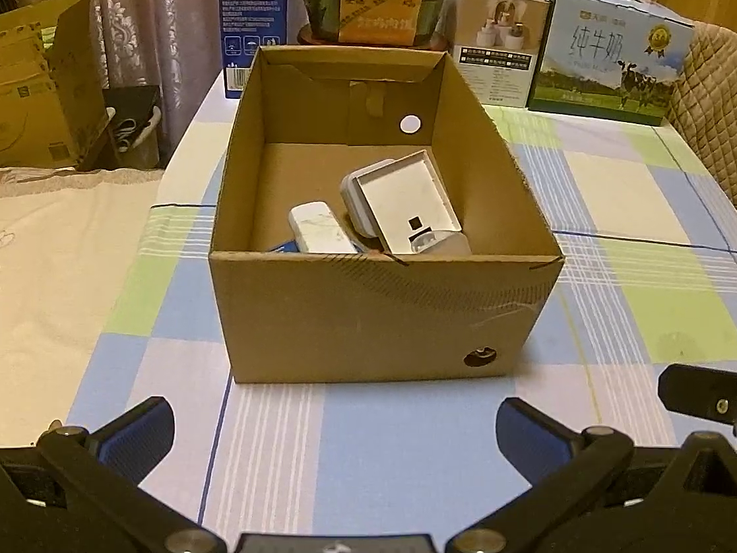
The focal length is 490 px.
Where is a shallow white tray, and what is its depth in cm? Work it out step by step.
Pixel: (408, 199)
Opposite edges: (390, 162), (423, 238)
Apparent size = √((423 − 390)² + (238 − 162)²) = 83 px
Actual size ≈ 7.8 cm
Distance = focal length × actual size / apparent size = 490 × 7.8 / 83 = 46.0 cm
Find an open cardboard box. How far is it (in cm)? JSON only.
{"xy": [381, 311], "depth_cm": 29.9}
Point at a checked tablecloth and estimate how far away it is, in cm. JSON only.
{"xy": [381, 445], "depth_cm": 32.8}
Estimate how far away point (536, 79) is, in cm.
64.5
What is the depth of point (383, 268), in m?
0.272
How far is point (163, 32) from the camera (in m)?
1.510
